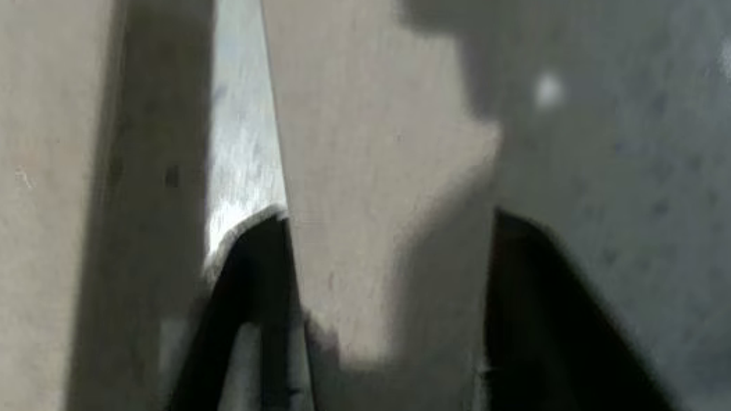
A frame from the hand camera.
[INFO] the spot at (x=153, y=172) z distance from camera: 14.1 centimeters
[INFO] further back: the spot at (x=475, y=218) or the spot at (x=603, y=63): The spot at (x=603, y=63)
[INFO] the spot at (x=628, y=196) depth from viewpoint: 14.5 centimeters
[INFO] the spot at (x=403, y=4) depth: 13.0 centimeters
[INFO] the spot at (x=56, y=82) range from camera: 13.6 centimeters
